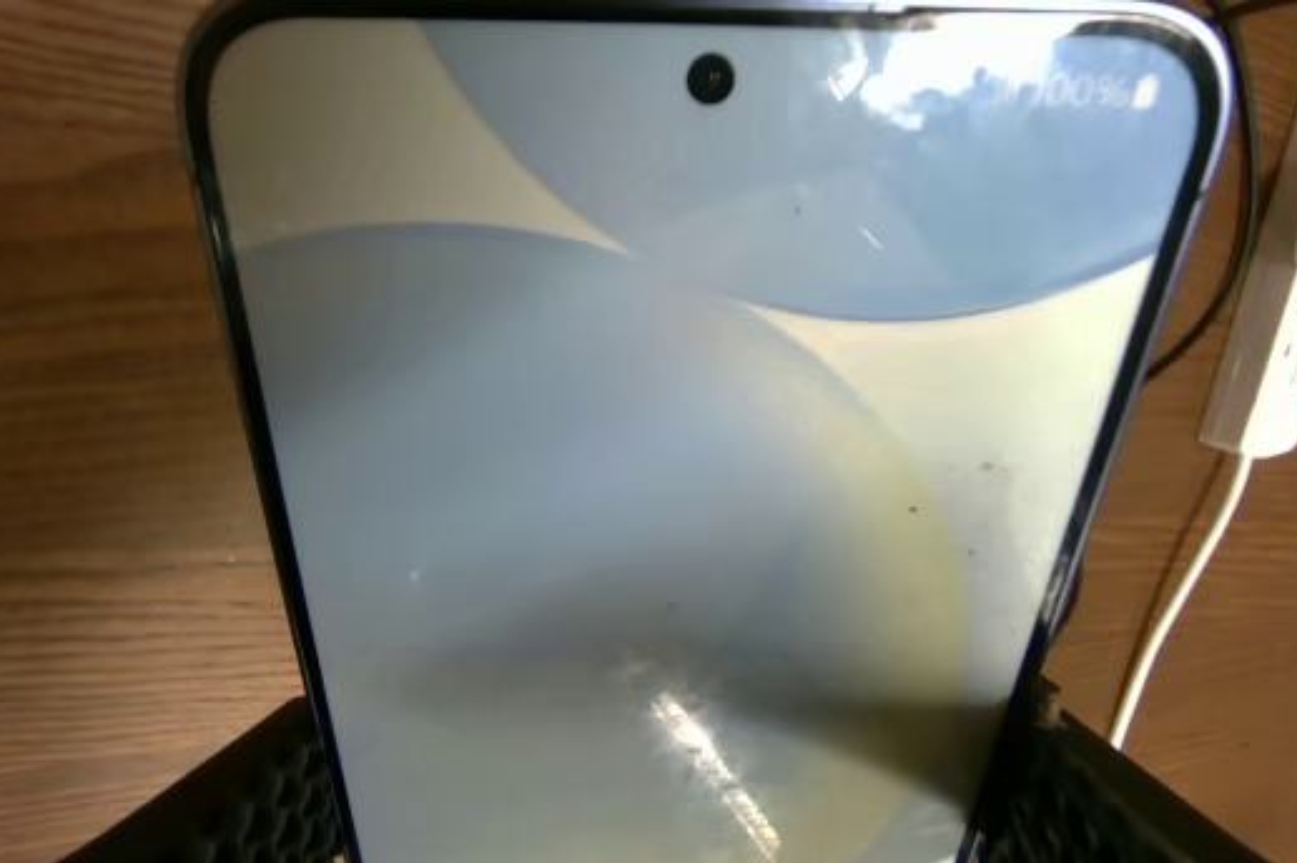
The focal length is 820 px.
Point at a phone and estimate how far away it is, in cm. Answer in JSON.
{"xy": [696, 274], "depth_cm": 6.2}
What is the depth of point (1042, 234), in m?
0.061
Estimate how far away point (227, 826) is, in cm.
7.1
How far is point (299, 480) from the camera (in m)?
0.071
